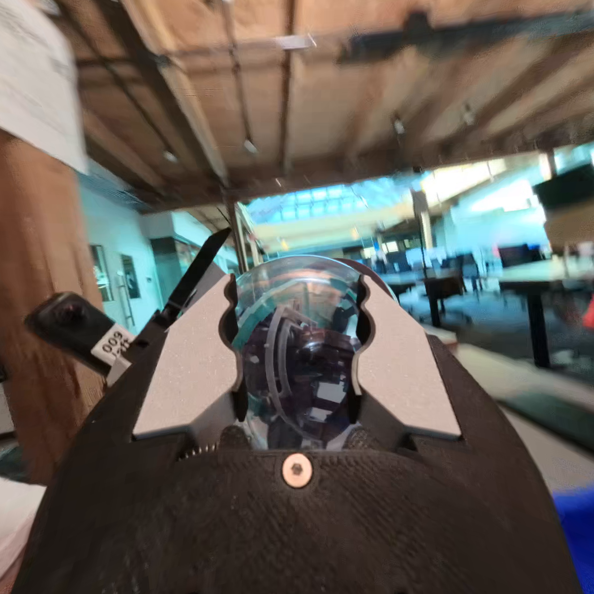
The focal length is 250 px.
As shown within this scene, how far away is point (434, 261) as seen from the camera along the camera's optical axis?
15.527ft

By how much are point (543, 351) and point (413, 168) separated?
13.657 ft

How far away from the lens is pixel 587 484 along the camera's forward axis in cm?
28.8

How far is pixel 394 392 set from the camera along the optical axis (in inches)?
2.72

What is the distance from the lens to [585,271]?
1.355m

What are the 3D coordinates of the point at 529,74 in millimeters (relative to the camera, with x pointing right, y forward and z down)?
(3463, 3717, -3325)

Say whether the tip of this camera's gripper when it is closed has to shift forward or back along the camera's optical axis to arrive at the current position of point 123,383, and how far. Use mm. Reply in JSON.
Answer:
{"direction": "back", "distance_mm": 82}

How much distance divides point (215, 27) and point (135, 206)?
3636 mm

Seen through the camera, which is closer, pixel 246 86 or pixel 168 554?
pixel 168 554

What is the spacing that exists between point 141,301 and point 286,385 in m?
5.347

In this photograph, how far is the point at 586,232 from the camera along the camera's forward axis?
1.352m

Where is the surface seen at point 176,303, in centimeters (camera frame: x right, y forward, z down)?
(-12.2, 25.3, 0.7)

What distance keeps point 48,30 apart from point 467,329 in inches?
157.69

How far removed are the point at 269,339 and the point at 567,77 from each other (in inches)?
261.18

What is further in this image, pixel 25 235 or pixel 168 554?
pixel 25 235

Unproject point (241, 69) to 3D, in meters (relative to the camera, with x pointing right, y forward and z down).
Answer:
(-0.633, 2.825, -2.583)

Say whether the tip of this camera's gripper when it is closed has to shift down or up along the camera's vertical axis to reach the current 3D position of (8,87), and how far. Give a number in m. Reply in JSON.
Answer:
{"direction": "up", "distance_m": 0.491}

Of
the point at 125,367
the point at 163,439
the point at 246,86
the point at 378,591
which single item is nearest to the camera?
the point at 378,591

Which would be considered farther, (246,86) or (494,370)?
(246,86)

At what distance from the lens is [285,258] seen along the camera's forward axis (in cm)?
16.8

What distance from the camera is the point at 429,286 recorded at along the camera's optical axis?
3.373 m

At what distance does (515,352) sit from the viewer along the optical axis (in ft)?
7.464

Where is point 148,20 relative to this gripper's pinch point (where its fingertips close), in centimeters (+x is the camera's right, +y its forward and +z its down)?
(-114.9, 177.4, -212.5)

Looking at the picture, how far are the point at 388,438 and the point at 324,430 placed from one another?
0.082 metres

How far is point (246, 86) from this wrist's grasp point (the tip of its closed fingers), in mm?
3950

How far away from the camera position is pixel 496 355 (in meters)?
2.300

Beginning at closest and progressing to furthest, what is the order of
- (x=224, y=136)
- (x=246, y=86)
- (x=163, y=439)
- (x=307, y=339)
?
(x=163, y=439) < (x=307, y=339) < (x=246, y=86) < (x=224, y=136)
